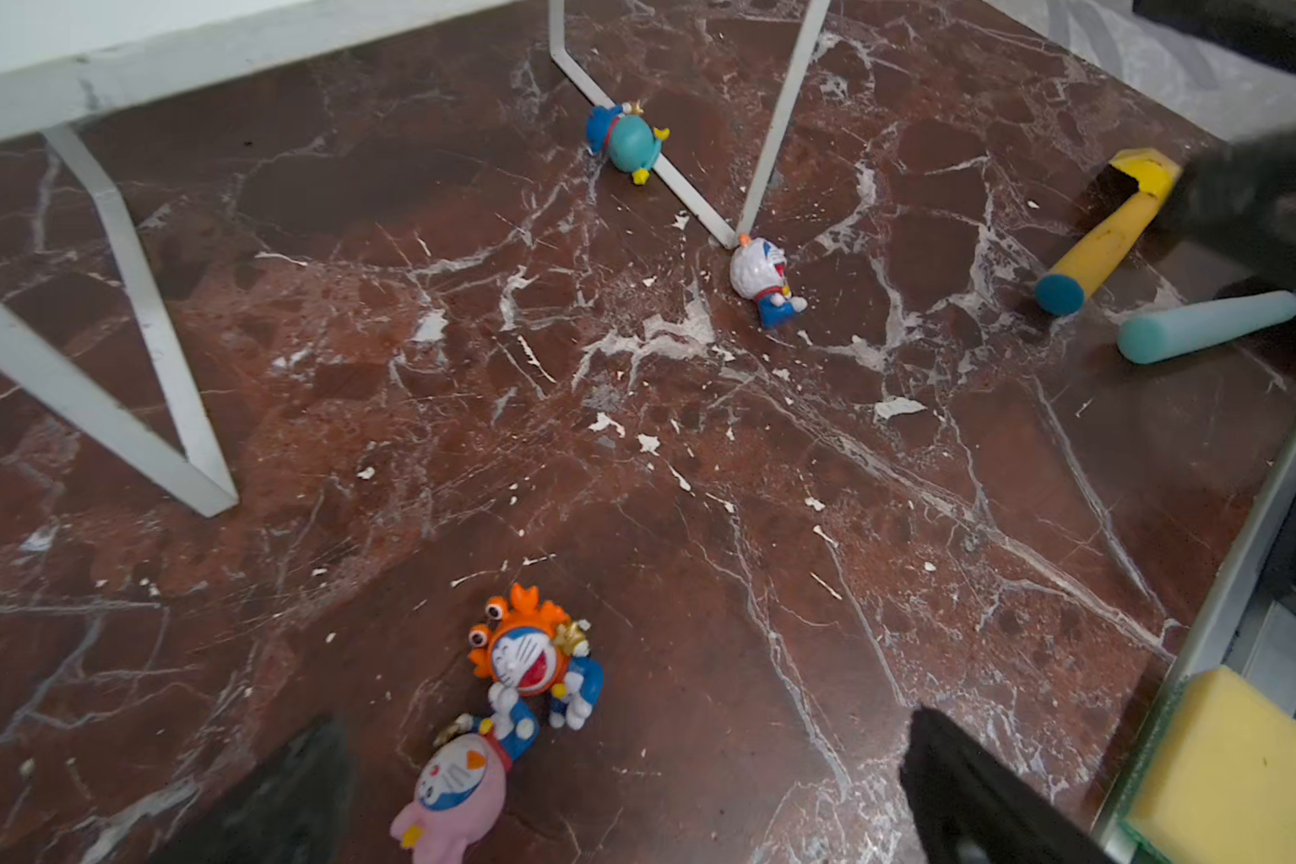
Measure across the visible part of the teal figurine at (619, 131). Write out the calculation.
Physical span ≈ 4.8 cm
Edge pixels: (592, 112), (657, 158)
Apparent span = √((657 − 592)² + (158 − 112)²) = 80 px
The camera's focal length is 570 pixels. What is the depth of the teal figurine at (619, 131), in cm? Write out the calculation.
Distance = focal length × physical span / apparent span = 570 × 4.8 / 80 = 34.2 cm
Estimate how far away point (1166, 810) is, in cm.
20.1
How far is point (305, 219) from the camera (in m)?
0.316
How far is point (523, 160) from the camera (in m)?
0.354
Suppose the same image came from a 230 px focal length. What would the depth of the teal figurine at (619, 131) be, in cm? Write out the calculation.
Distance = focal length × physical span / apparent span = 230 × 4.8 / 80 = 13.8 cm
